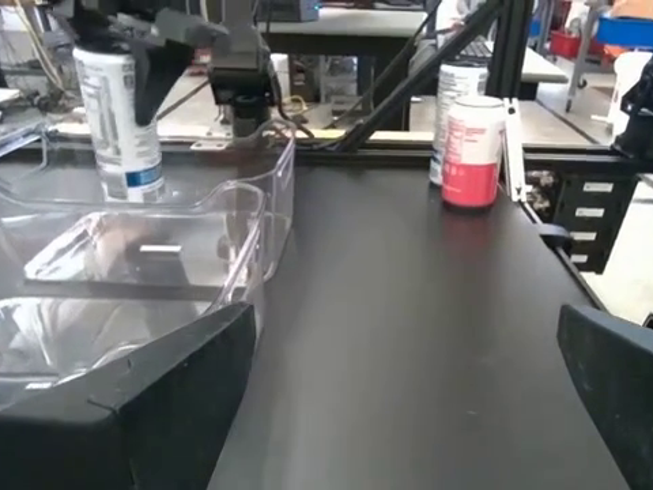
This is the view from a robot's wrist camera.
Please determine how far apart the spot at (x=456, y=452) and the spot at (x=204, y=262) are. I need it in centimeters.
29 cm

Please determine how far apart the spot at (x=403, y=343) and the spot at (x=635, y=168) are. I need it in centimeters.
53 cm

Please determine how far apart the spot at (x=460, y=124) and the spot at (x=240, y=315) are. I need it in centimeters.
45 cm

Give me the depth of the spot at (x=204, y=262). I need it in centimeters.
44 cm

